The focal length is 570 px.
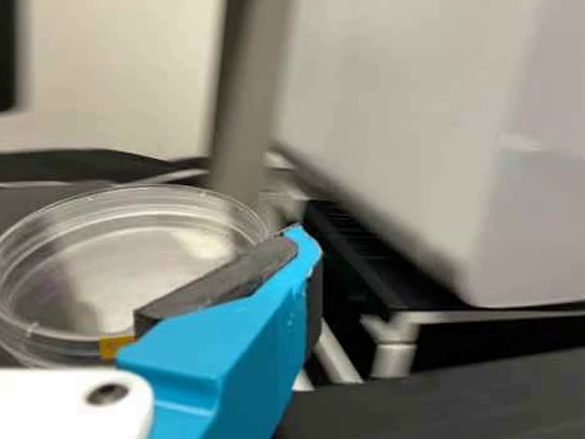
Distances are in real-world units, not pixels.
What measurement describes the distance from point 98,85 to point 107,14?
0.105 m

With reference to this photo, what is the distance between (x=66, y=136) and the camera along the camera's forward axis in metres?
0.873

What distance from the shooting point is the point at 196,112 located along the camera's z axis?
3.051 ft

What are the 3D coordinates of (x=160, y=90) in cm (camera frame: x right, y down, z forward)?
(-20.9, -20.5, 89.3)

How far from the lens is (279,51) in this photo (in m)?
0.283

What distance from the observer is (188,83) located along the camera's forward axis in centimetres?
90.5

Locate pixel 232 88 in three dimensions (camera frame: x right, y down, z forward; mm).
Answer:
(-32, -70, 301)

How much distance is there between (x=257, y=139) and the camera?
30.3 centimetres

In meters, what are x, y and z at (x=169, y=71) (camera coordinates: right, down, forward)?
(-0.194, -0.234, 0.886)

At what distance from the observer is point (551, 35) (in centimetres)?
29.9

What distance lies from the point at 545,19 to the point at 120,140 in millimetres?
735

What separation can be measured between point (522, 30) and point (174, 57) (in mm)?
678

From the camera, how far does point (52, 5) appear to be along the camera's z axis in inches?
31.13

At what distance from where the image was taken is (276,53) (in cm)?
28.3

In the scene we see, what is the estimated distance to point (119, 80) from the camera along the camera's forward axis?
865 millimetres
